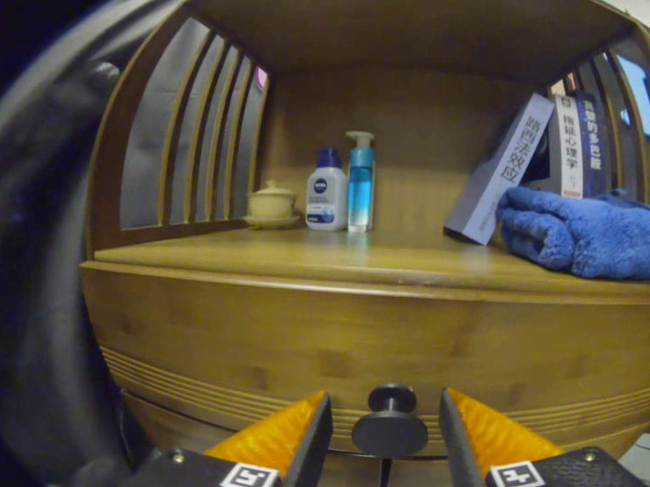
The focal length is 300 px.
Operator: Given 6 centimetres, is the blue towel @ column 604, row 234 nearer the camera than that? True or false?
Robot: false
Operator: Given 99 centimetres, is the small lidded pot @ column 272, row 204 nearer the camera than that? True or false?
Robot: true
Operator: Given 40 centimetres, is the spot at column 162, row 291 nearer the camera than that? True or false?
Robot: true
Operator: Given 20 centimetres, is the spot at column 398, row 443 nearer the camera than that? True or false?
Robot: true
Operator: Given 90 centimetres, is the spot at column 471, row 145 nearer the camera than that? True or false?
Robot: true
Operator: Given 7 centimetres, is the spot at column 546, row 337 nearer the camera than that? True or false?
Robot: false
